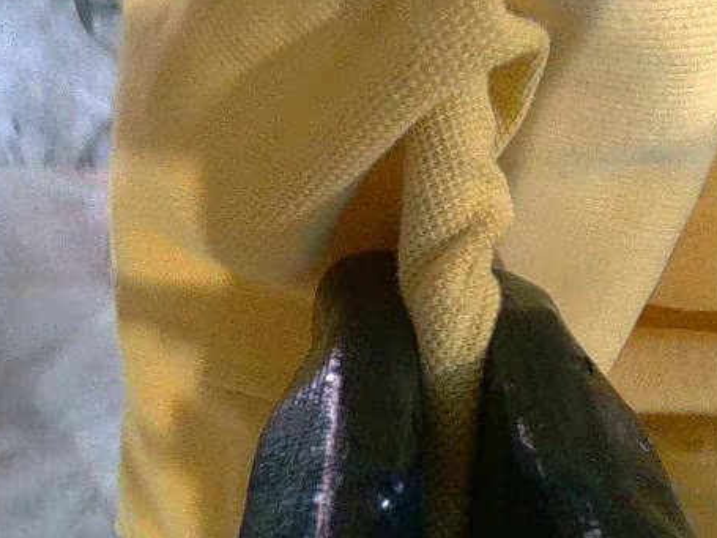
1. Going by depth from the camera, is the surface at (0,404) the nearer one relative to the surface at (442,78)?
no
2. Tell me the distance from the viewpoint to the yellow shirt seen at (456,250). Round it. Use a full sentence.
The photo places the yellow shirt seen at (456,250) at a depth of 7 centimeters.
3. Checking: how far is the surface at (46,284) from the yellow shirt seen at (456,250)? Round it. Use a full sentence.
The actual distance between the surface at (46,284) and the yellow shirt seen at (456,250) is close to 93 centimeters.
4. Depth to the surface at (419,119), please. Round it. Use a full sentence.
The surface at (419,119) lies at roughly 7 centimeters from the camera.
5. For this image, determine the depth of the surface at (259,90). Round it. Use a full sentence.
The surface at (259,90) is at a depth of 8 centimeters.
